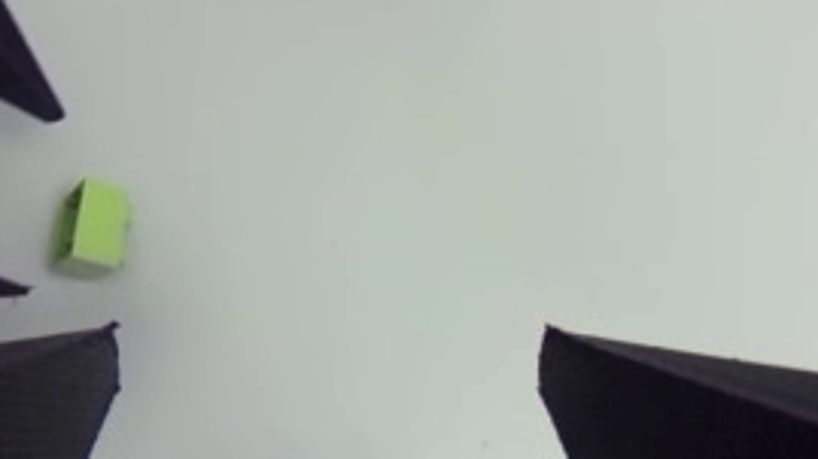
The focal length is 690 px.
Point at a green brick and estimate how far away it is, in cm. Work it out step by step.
Location: (92, 229)
Edges: (82, 276), (101, 183)
Span in pixels = √((101 - 82)² + (276 - 183)²) = 95 px
Physical span ≈ 3.6 cm
Depth = focal length × physical span / span in pixels = 690 × 3.6 / 95 = 26.1 cm
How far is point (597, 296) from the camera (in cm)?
28.3
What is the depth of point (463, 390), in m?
0.263
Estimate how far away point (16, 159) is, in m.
0.289
